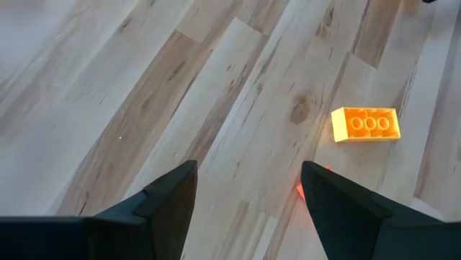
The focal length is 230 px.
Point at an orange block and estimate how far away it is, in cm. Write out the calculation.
Location: (362, 123)
Edge pixels: (333, 125), (398, 123)
Size in pixels = √((398 − 333)² + (125 − 123)²) = 65 px
True size ≈ 6.8 cm
Distance = focal length × true size / size in pixels = 230 × 6.8 / 65 = 24.1 cm
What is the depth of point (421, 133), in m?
0.273
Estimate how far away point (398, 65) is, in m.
0.288
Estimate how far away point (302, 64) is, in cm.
25.7
